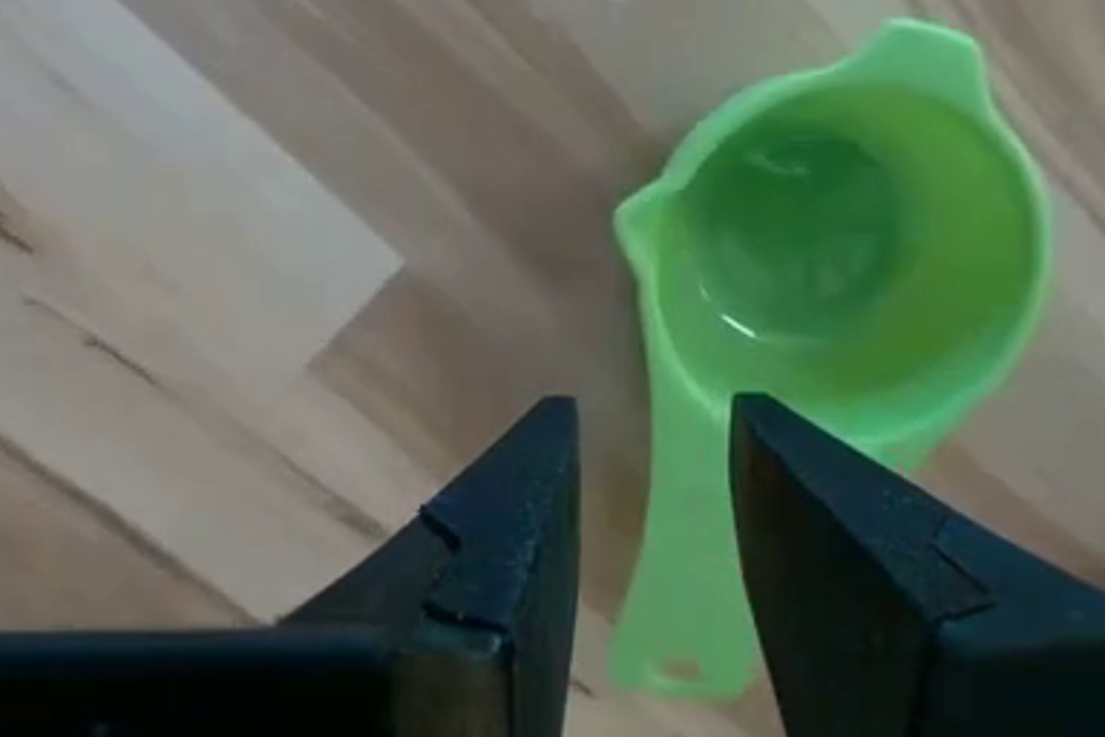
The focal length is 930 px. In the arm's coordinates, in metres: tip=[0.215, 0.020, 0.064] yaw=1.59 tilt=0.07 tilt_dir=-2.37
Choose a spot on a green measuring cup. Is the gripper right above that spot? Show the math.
Green measuring cup: at (835, 228)
Where the gripper would land: (654, 305)
Gap right in the picture ≈ 0.035 m
Gap up in the picture ≈ 0.004 m
Picture right, in the arm's axes = (cos(yaw), sin(yaw)) = (cos(1.59), sin(1.59)) = (-0.019, 1.000)
Picture up, in the arm's axes = (-sin(yaw), cos(yaw)) = (-1.000, -0.019)
Move = gap right × picture right + gap up × picture up = 0.035 × (-0.019, 1.000) + 0.004 × (-1.000, -0.019) = (-0.005, 0.035) m
Target = tip + move = (0.215, 0.020) + (-0.005, 0.035) = (0.210, 0.055) m
Length of the move = √((-0.005)² + 0.035²) = 0.035 m
Lined up (within 0.02 m)? 0.035 ≥ 0.02, so no
